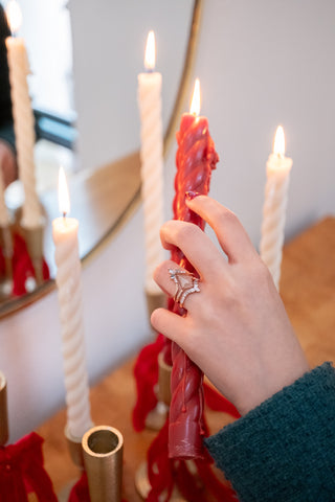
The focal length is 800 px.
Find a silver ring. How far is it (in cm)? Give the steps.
Position in the image: (183, 284)
Opposite edges: (180, 269), (182, 306)
Apparent size = sqrt((182 - 180)^2 + (306 - 269)^2) = 37 px
Real size ≈ 2.5 cm
Distance from the camera = focal length * real size / apparent size = 800 * 2.5 / 37 = 54.1 cm
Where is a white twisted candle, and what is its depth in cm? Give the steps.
Position in the image: (151, 166)
Opposite edges: (149, 35), (153, 292)
Apparent size = sqrt((153 - 149)^2 + (292 - 35)^2) = 257 px
Real size ≈ 20.9 cm
Distance from the camera = focal length * real size / apparent size = 800 * 20.9 / 257 = 65.1 cm
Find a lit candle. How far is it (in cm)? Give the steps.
Position in the image: (184, 369)
Opposite edges: (184, 457), (197, 81)
Apparent size = sqrt((197 - 184)^2 + (457 - 81)^2) = 376 px
Real size ≈ 25.1 cm
Distance from the camera = focal length * real size / apparent size = 800 * 25.1 / 376 = 53.4 cm
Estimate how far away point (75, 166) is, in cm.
70.9
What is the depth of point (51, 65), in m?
0.65
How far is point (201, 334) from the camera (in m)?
0.52
